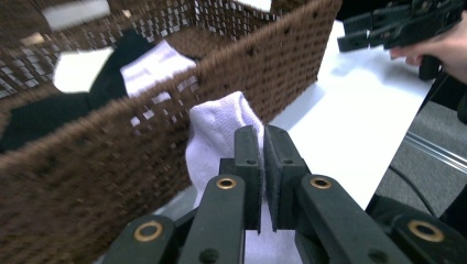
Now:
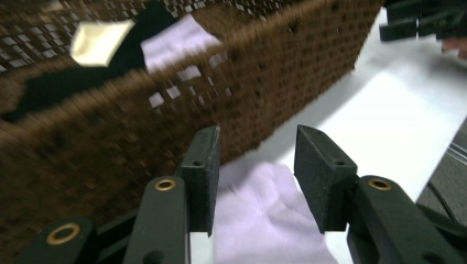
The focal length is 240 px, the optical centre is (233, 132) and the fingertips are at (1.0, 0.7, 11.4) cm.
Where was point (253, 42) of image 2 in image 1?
[214, 67]
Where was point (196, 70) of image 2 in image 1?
[166, 95]
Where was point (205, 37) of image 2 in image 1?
[179, 61]
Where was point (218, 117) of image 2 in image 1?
[191, 131]
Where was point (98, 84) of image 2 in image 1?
[84, 113]
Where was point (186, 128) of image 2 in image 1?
[163, 144]
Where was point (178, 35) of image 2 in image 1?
[154, 60]
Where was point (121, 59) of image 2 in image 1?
[102, 85]
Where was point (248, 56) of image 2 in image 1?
[212, 79]
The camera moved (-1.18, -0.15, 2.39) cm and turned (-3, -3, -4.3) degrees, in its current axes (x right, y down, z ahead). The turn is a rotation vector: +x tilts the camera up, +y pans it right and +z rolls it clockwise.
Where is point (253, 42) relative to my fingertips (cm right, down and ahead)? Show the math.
Same point in image 1: (214, 67)
Lens distortion: small
With the camera's turn undone = (214, 67) rotated by (3, 3, 4.3) degrees = (232, 53)
Disparity in x = 232 - 253 = -21 px
Pixels from centre = 232 - 233 = -1 px
Depth = (focal length · move right - pixels from centre · move ahead) / disparity = (240 · (-1.18) - (-1) · 2.39) / (-21) = (-283.2 - (-2.39)) / (-21) = -280.81 / (-21) = 13.4 cm
Right of the camera = (x - centre x) · depth / focal length = (253 - 233) · 13.4 / 240 = 1.1 cm
Down from the camera = (y - centre y) · depth / focal length = (42 - 132) · 13.4 / 240 = -5.0 cm
From the fingertips = (right, down, depth) - fingertips = (1.1, -5.0, 13.4) - (1.0, 0.7, 11.4) = (0.1, -5.7, 2.0) cm
Between the fingers? no
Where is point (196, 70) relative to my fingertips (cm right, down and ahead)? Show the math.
Same point in image 1: (166, 95)
Lens distortion: small
With the camera's turn undone = (166, 95) rotated by (3, 3, 4.3) degrees = (182, 78)
Disparity in x = 182 - 196 = -14 px
Pixels from centre = 182 - 233 = -51 px
Depth = (focal length · move right - pixels from centre · move ahead) / disparity = (240 · (-1.18) - (-51) · 2.39) / (-14) = (-283.2 - (-121.89)) / (-14) = -161.31 / (-14) = 11.5 cm
Right of the camera = (x - centre x) · depth / focal length = (196 - 233) · 11.5 / 240 = -1.8 cm
Down from the camera = (y - centre y) · depth / focal length = (70 - 132) · 11.5 / 240 = -3.0 cm
From the fingertips = (right, down, depth) - fingertips = (-1.8, -3.0, 11.5) - (1.0, 0.7, 11.4) = (-2.8, -3.7, 0.1) cm
Between the fingers? no
